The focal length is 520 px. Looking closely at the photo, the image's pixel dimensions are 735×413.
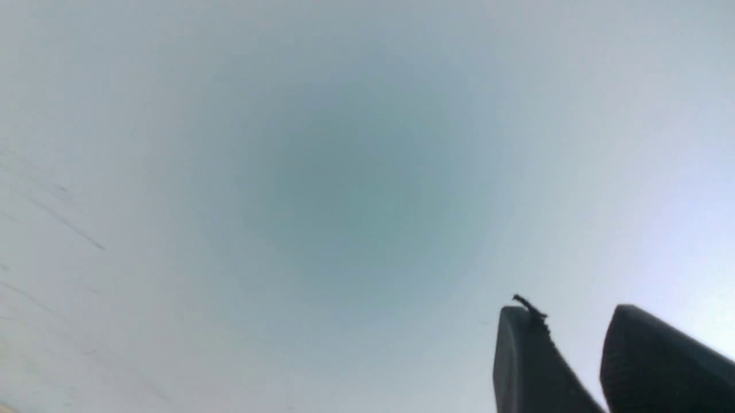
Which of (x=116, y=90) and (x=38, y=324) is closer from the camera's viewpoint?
(x=116, y=90)

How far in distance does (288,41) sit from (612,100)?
0.217 metres

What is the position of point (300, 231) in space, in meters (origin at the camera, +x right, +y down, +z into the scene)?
(-0.052, 0.014, 0.384)

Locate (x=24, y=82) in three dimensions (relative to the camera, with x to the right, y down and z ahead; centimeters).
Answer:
(-24.6, -9.3, 37.0)

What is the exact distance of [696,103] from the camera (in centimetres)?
33.7

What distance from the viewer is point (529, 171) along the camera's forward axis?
1.171 feet

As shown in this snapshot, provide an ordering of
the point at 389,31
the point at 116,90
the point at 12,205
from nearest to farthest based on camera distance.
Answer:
the point at 389,31
the point at 116,90
the point at 12,205

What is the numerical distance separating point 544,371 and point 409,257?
29.7 cm

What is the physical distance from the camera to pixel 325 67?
0.351 m

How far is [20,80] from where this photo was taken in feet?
1.213

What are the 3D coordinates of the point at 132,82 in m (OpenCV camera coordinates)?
(-0.166, -0.091, 0.364)

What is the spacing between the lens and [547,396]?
7.7 centimetres

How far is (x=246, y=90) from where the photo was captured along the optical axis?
1.177 ft

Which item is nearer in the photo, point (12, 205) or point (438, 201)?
point (438, 201)

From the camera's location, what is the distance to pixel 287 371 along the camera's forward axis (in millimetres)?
416

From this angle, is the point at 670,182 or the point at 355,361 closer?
the point at 670,182

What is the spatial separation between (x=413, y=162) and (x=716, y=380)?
28.8cm

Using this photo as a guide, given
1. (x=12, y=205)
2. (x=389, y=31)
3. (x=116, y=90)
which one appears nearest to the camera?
(x=389, y=31)

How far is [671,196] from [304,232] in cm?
25.6

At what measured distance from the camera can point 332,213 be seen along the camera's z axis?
1.240 feet

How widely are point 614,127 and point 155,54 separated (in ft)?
1.028

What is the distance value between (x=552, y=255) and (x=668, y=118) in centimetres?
11.7

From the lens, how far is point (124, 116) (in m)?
0.371
